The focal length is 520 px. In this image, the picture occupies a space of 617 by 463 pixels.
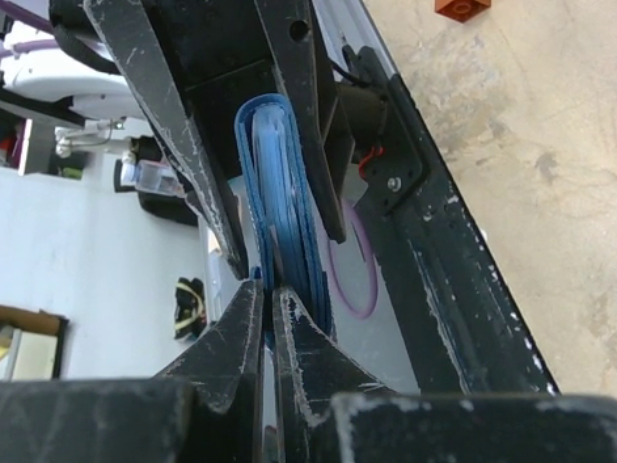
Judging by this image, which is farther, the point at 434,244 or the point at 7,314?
the point at 7,314

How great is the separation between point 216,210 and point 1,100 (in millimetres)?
379

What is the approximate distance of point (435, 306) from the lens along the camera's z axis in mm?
425

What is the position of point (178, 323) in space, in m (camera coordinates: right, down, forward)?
(-0.684, 0.483, 2.683)

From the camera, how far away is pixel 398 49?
531mm

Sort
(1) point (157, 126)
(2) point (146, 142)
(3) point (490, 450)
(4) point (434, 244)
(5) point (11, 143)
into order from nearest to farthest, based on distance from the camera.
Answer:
(3) point (490, 450), (1) point (157, 126), (4) point (434, 244), (2) point (146, 142), (5) point (11, 143)

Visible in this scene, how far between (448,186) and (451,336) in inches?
4.82

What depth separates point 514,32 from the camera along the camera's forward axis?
40.0cm

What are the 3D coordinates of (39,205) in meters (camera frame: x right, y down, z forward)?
(-1.457, -0.142, 2.695)

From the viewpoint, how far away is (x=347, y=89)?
49.3 cm

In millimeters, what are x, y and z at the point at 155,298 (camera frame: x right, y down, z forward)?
(-838, 365, 2770)

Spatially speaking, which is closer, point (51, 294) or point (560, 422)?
point (560, 422)

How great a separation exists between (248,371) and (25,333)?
2639mm

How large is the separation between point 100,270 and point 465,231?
2.594 metres

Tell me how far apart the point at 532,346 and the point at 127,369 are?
2470 millimetres

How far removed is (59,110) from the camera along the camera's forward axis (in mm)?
500

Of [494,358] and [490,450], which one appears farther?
[494,358]

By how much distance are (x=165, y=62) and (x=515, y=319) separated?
28.8 centimetres

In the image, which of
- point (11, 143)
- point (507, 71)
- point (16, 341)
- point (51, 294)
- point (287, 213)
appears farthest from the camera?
point (11, 143)

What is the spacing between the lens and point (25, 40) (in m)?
0.432

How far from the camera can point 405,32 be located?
1.725 ft

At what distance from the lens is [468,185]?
0.422 meters

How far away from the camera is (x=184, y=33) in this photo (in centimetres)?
20.1
